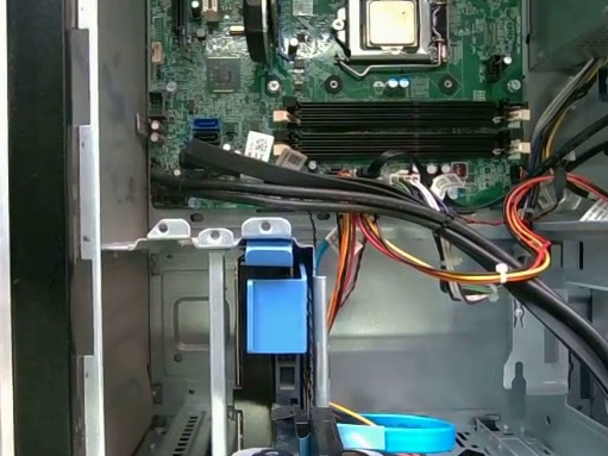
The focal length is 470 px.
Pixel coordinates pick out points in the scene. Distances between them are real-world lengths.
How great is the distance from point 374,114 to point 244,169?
110 mm

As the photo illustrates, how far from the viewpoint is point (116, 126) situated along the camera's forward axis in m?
0.240

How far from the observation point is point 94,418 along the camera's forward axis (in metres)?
0.151

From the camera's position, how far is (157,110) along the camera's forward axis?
299 millimetres

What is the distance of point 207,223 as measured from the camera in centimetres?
31.2

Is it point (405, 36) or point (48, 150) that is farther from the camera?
point (405, 36)

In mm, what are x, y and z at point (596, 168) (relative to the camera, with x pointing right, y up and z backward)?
(199, 40, -331)

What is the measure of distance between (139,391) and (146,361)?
0.084ft

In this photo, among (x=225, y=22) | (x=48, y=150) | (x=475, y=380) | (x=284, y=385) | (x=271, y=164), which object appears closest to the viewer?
(x=48, y=150)

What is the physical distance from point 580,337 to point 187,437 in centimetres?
21.0

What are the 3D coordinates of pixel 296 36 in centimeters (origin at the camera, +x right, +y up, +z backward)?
(-0.5, 12.5, -30.9)

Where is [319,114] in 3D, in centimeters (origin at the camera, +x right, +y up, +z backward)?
(0.9, 7.2, -30.3)

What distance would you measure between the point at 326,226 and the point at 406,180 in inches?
2.18

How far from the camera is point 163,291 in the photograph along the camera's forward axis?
0.313 meters

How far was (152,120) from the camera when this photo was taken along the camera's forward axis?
11.70 inches

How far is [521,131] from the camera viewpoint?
29.9cm

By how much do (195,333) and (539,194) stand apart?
0.806ft

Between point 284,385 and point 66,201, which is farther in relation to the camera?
point 284,385

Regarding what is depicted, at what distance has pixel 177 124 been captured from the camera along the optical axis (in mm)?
302

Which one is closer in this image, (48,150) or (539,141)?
(48,150)

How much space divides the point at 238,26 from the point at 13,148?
0.198m

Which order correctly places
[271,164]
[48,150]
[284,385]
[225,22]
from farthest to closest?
[225,22]
[271,164]
[284,385]
[48,150]

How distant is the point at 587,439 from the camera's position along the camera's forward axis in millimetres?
261
